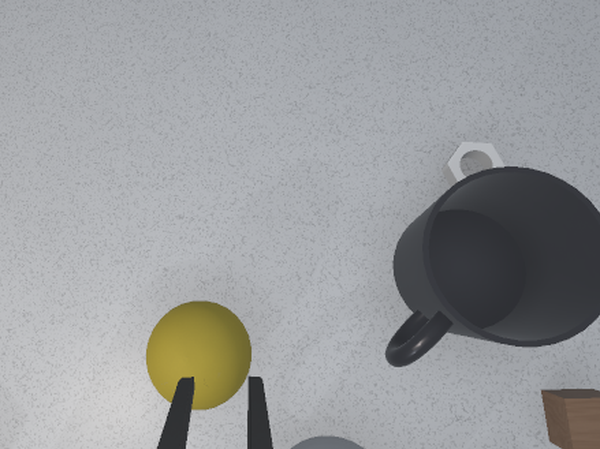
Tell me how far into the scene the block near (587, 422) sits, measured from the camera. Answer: 11.6 inches
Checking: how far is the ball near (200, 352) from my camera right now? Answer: 10.7 inches
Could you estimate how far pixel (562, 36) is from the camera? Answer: 14.4 inches
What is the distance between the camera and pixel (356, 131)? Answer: 14.2 inches
